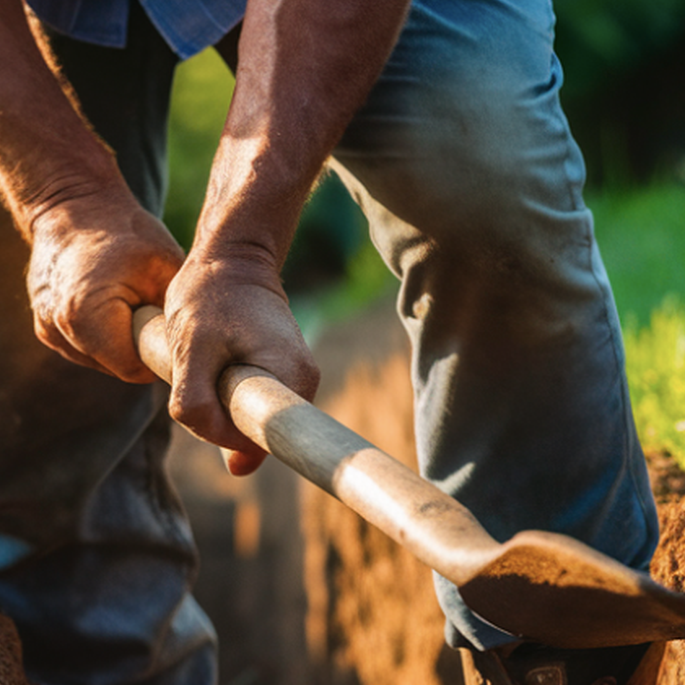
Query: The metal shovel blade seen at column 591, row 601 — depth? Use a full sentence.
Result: The distance from the camera to the metal shovel blade seen at column 591, row 601 is 1.070 m.
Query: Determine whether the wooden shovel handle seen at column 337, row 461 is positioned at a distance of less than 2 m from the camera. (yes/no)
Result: Yes
